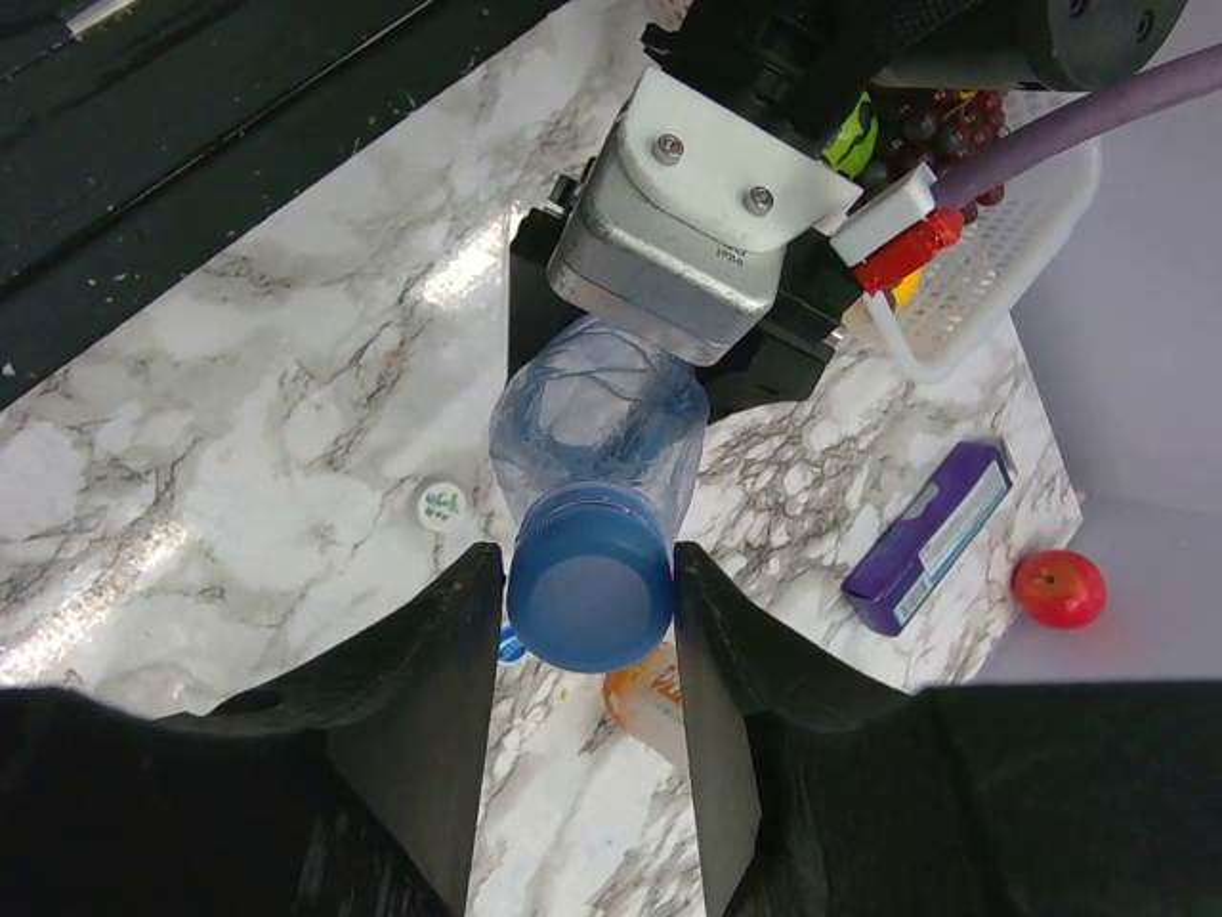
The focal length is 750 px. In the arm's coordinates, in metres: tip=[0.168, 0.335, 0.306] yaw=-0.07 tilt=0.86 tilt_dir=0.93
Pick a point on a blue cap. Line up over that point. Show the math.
Blue cap: at (592, 591)
Spot straight below the gripper: (585, 561)
Gap right in the picture ~ -0.006 m
Gap up in the picture ~ -0.001 m
Picture right, in the arm's axes = (cos(yaw), sin(yaw)) = (cos(-0.07), sin(-0.07)) = (0.998, -0.070)
Picture up, in the arm's axes = (-sin(yaw), cos(yaw)) = (0.070, 0.998)
Move = gap right * picture right + gap up * picture up = -0.006 * (0.998, -0.070) + (-0.001) * (0.070, 0.998) = (-0.006, -0.001) m
Target = tip + move = (0.168, 0.335) + (-0.006, -0.001) = (0.162, 0.334) m
Distance to move = sqrt((-0.006)**2 + (-0.001)**2) = 0.006 m
Lined up before the move (within 0.02 m)? 0.006 < 0.02, so yes
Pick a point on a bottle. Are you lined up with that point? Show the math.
Bottle: at (596, 434)
Spot straight below the gripper: (585, 561)
Gap right in the picture ~ 0.021 m
Gap up in the picture ~ 0.019 m
Picture right, in the arm's axes = (cos(yaw), sin(yaw)) = (cos(-0.07), sin(-0.07)) = (0.998, -0.070)
Picture up, in the arm's axes = (-sin(yaw), cos(yaw)) = (0.070, 0.998)
Move = gap right * picture right + gap up * picture up = 0.021 * (0.998, -0.070) + 0.019 * (0.070, 0.998) = (0.022, 0.017) m
Target = tip + move = (0.168, 0.335) + (0.022, 0.017) = (0.190, 0.352) m
Distance to move = sqrt(0.022**2 + 0.017**2) = 0.028 m
Lined up (within 0.02 m)? 0.028 >= 0.02, so no
